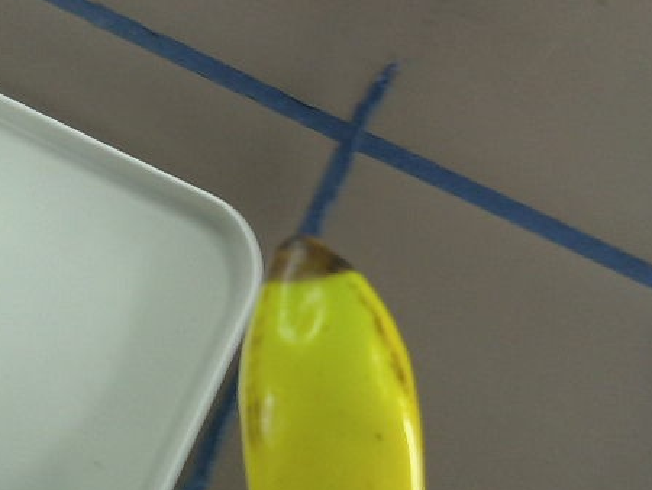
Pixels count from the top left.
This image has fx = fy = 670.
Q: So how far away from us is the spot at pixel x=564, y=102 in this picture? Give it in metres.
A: It's 0.312m away.
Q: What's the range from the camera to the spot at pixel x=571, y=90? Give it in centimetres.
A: 31.3cm from the camera.
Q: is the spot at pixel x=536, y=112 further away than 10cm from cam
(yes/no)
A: Yes.
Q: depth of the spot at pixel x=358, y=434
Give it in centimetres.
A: Around 11.8cm.
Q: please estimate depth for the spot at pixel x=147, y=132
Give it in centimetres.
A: Its depth is about 29.9cm.
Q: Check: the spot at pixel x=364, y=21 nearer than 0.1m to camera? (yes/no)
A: No.
